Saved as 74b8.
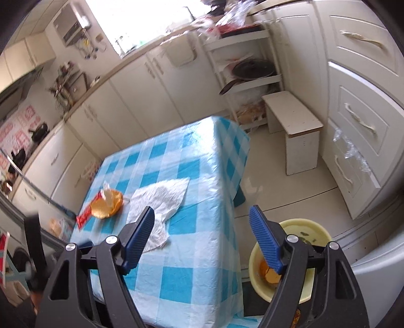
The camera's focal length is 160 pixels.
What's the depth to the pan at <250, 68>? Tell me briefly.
It's roughly 75.8 cm from the lens.
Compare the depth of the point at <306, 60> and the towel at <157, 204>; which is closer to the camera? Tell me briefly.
That's the towel at <157, 204>.
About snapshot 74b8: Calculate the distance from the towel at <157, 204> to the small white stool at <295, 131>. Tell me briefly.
That's roughly 53.2 cm.
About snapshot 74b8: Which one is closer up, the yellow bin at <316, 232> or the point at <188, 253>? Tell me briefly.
I'd say the point at <188, 253>.
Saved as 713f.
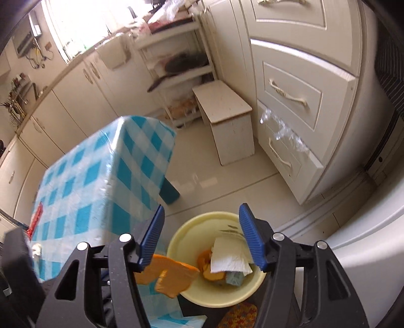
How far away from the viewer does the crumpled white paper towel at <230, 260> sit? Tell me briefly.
It's 37.3 cm away.
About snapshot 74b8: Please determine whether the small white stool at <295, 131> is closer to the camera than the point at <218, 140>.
Nope.
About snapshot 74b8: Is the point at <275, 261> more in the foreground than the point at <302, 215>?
Yep.
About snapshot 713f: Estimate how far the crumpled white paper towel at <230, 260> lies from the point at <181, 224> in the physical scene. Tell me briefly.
The distance is about 29.3 cm.
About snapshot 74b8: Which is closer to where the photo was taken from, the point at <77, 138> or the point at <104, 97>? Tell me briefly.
The point at <104, 97> is the nearer one.
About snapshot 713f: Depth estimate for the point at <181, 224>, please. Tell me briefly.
That's 61.6 cm.
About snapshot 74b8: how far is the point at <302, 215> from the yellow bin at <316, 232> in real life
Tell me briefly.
That's roughly 27.2 cm.
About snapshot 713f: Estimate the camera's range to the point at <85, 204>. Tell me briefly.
The camera is 23.3 cm from the point at <85, 204>.
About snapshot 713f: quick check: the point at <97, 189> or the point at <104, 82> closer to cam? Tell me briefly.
It looks like the point at <97, 189> is nearer.
